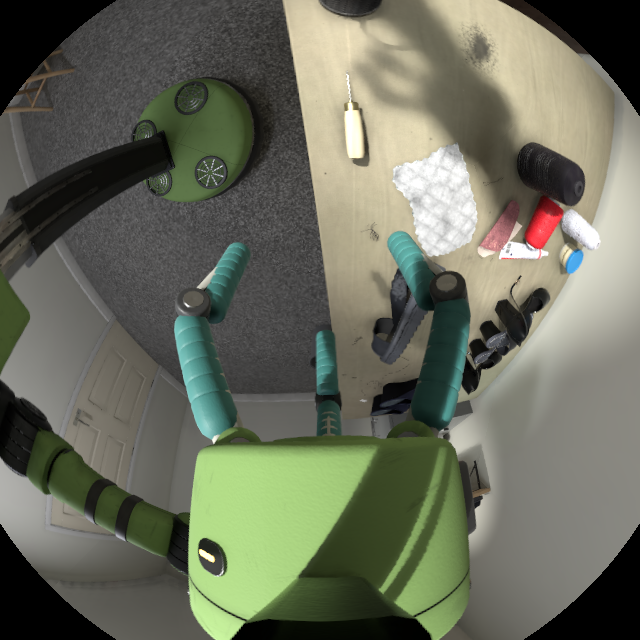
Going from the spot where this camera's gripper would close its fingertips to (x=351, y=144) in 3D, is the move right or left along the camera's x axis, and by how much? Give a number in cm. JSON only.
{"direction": "right", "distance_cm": 4.0}

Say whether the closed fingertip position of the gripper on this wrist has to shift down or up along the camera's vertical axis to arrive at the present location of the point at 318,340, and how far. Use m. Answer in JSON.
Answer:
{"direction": "down", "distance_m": 0.033}

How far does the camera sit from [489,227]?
0.329 metres

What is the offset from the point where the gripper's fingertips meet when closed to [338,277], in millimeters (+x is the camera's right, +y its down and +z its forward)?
(34, -62, 300)

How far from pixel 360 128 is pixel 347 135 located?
0.066ft

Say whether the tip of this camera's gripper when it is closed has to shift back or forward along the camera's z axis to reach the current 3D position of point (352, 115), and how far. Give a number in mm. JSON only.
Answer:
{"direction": "forward", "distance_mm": 76}

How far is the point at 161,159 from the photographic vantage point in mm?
538

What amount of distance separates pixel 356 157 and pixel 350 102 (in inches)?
3.16

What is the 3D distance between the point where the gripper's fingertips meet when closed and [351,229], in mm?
266

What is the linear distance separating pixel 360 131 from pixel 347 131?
0.055ft

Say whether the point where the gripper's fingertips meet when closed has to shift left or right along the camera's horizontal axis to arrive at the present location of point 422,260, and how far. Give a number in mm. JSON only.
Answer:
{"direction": "right", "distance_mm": 42}

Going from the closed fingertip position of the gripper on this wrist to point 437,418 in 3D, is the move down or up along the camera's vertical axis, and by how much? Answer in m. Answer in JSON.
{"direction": "down", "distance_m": 0.045}

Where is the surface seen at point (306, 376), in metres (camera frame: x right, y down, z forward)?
(-0.135, 0.566, 2.238)

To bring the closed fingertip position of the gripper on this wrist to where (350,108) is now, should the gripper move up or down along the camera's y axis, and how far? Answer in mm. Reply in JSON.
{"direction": "up", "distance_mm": 248}

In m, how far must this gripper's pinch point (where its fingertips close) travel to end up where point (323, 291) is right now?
1.312

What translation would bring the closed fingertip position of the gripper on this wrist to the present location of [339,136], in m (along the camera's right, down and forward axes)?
(0.026, -0.233, 0.114)

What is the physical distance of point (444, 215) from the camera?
1.056 feet

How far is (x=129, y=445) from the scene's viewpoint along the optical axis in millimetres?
1424

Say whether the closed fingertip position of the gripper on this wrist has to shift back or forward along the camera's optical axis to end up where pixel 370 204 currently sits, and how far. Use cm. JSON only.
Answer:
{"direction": "forward", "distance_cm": 19.2}

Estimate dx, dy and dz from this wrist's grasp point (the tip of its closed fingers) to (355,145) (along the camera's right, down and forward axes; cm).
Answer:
(4.5, -20.7, 10.5)
